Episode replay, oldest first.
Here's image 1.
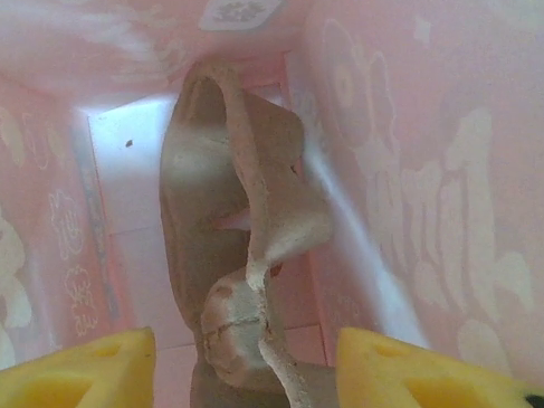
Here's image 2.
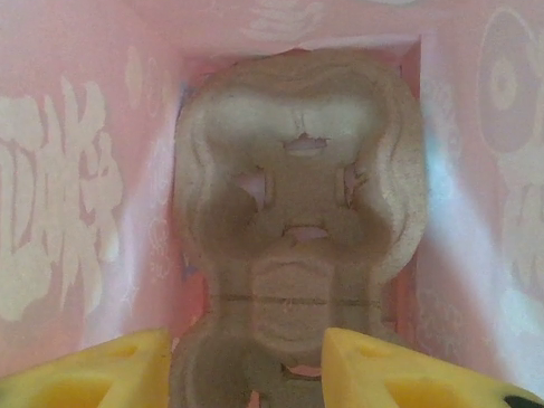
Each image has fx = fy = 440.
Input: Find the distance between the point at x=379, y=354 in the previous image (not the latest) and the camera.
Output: I'd say 3.1 inches.
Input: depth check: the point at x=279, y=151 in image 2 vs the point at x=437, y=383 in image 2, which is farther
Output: The point at x=279, y=151 in image 2 is the more distant one.
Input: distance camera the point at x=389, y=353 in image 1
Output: About 3.2 inches from the camera.
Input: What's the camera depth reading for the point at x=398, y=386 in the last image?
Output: 2.9 inches.
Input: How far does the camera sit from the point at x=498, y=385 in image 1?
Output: Approximately 2.8 inches.
